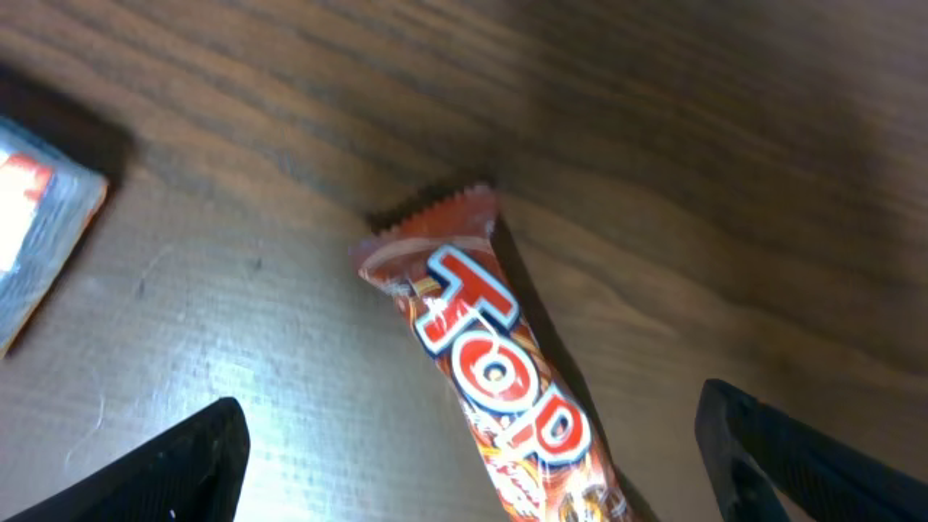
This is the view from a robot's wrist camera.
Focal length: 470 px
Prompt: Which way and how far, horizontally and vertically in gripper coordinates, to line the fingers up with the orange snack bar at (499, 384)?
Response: The alignment correction needed for the orange snack bar at (499, 384) in the gripper frame is 0.013 m to the right and 0.031 m down.

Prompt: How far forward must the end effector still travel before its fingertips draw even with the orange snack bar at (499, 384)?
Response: For the fingertips to be even with the orange snack bar at (499, 384), the arm must advance 0.052 m.

